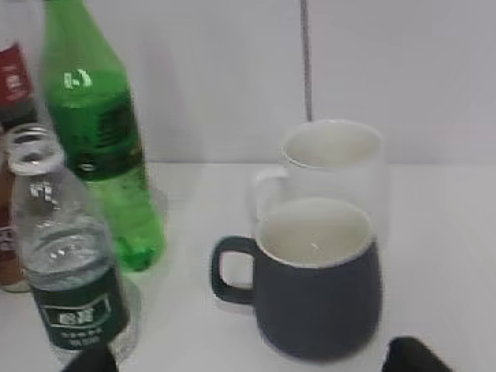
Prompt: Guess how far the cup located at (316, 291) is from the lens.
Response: 40 centimeters

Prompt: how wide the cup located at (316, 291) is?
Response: 12 centimeters

